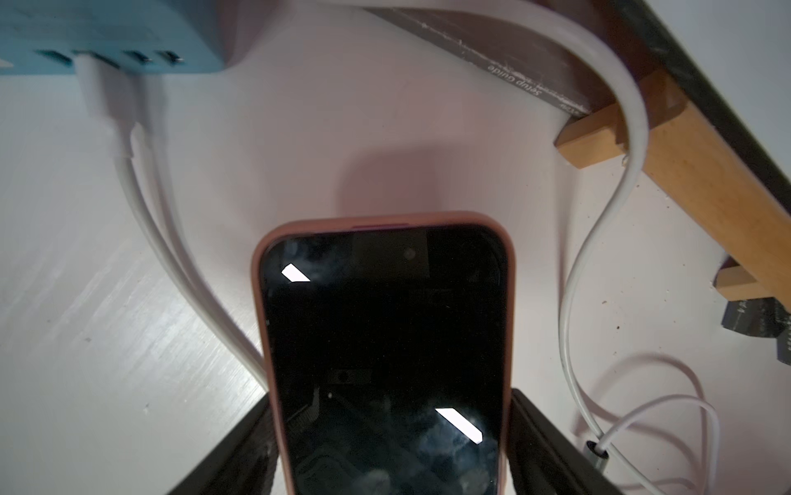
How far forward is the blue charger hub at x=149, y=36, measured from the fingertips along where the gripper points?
about 36 millimetres

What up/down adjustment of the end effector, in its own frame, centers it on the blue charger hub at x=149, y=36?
102 millimetres up

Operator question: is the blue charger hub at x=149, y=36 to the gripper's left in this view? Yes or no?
yes

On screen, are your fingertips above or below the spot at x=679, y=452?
above

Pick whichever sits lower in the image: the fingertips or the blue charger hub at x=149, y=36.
the fingertips

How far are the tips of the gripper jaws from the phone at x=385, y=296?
about 42 millimetres

